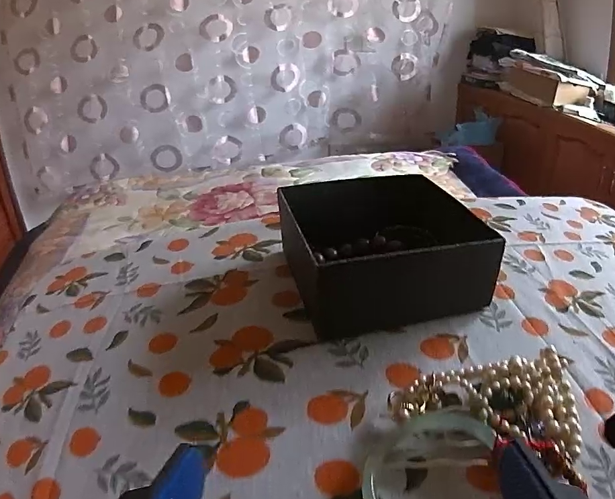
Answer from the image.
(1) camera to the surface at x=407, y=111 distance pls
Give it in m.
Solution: around 2.14 m
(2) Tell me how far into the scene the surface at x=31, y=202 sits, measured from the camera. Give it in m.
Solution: around 1.88 m
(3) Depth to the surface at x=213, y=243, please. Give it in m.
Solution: around 0.38 m
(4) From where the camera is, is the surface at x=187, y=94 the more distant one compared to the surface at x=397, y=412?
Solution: yes
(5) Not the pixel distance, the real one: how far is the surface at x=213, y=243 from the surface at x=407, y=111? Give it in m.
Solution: around 2.01 m
